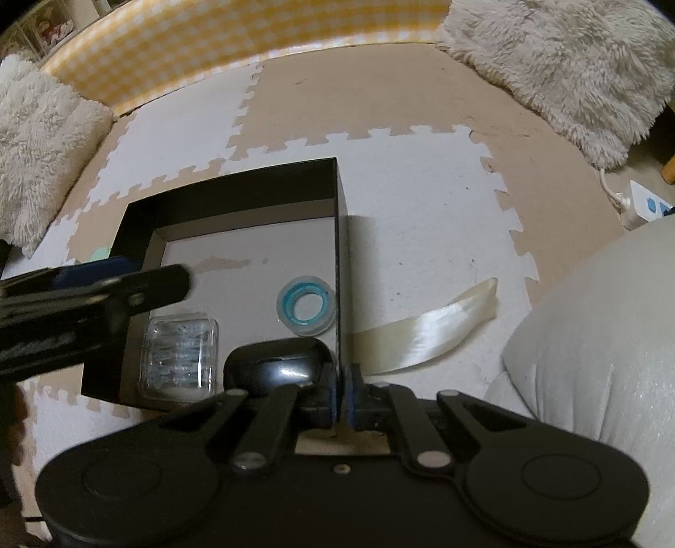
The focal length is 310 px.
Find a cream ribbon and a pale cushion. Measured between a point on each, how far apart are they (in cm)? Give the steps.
Cream ribbon: at (426, 329), depth ≈ 20.6 cm
Pale cushion: at (591, 337), depth ≈ 11.9 cm
Gap across the image ≈ 6.7 cm
Depth gap = 20.6 - 11.9 = 8.7 cm
Distance = √(gap across the image² + depth gap²) = √(6.7² + 8.7²) = 11.0 cm
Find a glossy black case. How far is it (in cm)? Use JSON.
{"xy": [276, 365], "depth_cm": 19.3}
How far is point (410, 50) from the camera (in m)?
0.398
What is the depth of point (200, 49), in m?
0.394
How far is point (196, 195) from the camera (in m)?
0.234
